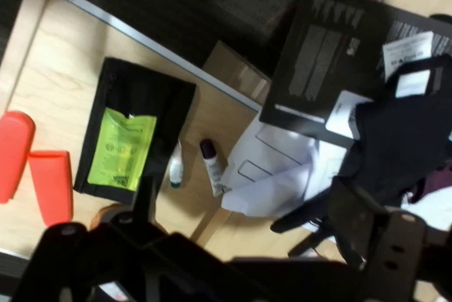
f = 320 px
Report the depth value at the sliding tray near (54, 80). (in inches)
13.7 in or so.

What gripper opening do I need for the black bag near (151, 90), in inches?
The black bag near (151, 90): about 4.0 in.

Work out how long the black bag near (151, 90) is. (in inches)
6.5 in or so.

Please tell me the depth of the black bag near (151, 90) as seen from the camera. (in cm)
Depth: 35.1 cm.

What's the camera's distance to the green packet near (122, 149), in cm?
Maybe 37.2 cm.

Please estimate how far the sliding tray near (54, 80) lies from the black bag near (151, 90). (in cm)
They're about 10.5 cm apart.

